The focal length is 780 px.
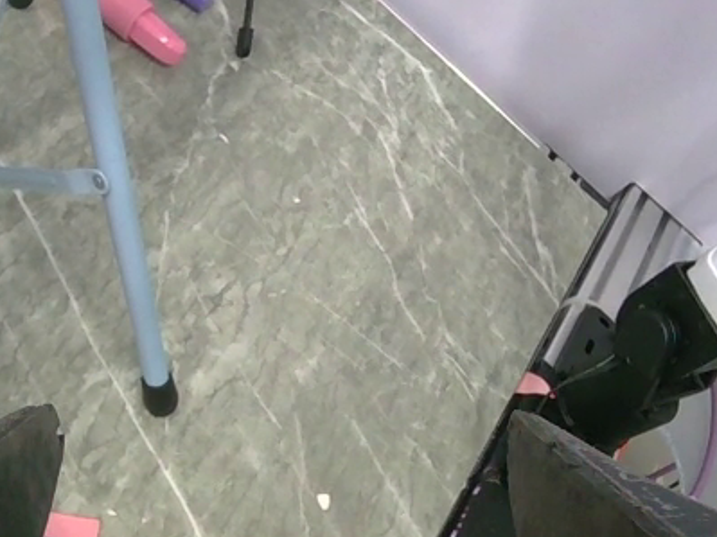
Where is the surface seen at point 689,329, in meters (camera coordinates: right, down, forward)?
(0.201, 0.038, 0.484)

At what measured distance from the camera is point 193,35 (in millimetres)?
597

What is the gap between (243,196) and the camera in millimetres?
540

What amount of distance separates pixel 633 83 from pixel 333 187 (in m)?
0.326

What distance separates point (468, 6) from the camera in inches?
30.23

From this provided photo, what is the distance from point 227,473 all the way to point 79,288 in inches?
5.44

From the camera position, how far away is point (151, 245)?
1.588ft

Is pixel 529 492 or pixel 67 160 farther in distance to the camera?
pixel 67 160

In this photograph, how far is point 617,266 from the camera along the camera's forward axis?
0.710 meters

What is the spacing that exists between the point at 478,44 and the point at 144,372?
0.518m

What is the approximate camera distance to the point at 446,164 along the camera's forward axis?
0.667m

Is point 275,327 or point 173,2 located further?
point 173,2

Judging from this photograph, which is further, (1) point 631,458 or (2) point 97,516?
(1) point 631,458

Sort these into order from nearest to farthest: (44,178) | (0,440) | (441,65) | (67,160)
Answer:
(0,440), (44,178), (67,160), (441,65)

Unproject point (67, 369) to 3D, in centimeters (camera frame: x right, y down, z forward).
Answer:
(-16.1, 5.6, 41.6)

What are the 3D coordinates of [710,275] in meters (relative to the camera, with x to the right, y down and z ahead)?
(0.209, 0.005, 0.475)

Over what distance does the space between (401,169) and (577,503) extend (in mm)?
539

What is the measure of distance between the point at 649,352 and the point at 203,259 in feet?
0.946

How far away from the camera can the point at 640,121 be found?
2.470ft

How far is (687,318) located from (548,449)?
39.9 centimetres

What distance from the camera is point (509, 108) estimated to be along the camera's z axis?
77.4 centimetres

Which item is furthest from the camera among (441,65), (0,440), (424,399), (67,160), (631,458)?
(441,65)

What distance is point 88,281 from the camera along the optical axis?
17.72 inches
